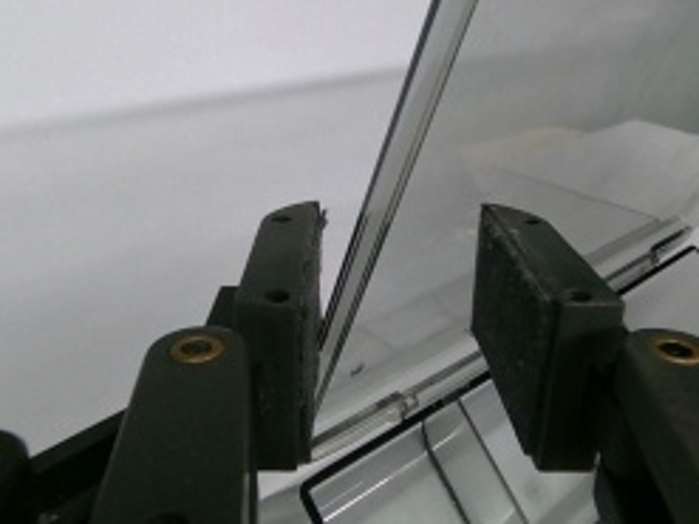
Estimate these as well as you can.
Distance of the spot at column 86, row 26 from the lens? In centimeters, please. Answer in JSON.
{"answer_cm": 20.3}
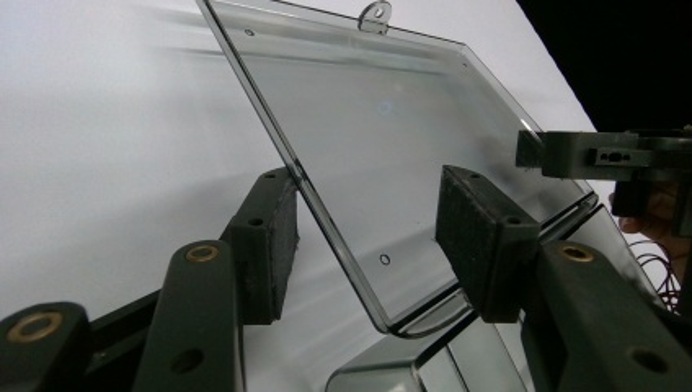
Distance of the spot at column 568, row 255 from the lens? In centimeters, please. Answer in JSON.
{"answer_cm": 6.8}
